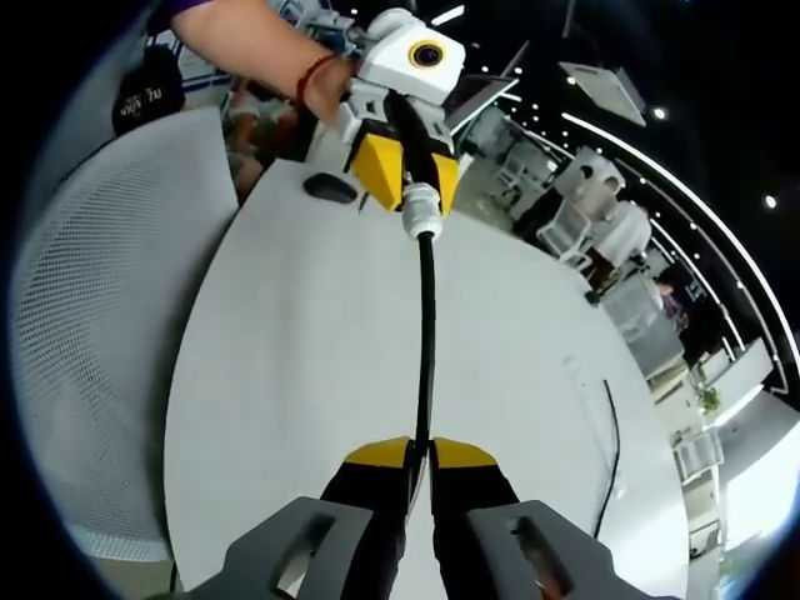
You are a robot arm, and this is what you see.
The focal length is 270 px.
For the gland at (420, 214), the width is 0.018 metres.
